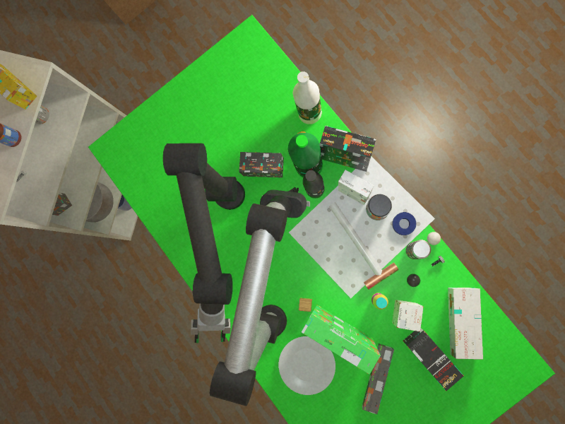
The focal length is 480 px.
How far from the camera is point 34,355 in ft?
8.403

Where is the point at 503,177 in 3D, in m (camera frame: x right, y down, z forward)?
(1.087, -0.169, 2.382)

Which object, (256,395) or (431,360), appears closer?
(431,360)

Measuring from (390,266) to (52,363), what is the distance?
198.0 cm

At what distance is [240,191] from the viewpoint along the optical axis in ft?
5.039

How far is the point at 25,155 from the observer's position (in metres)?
1.867

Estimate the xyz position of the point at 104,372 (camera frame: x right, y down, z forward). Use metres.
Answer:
(-0.920, 0.832, 2.507)

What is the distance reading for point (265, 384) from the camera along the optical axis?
4.902ft

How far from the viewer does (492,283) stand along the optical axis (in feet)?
7.654

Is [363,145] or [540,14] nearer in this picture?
[363,145]

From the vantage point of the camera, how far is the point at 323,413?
4.805 feet

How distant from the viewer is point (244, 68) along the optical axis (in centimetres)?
161.8

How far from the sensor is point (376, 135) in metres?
2.480

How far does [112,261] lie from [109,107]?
898mm

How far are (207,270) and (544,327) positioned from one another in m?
1.859

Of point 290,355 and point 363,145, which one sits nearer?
point 363,145

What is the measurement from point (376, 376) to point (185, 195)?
78.8 centimetres
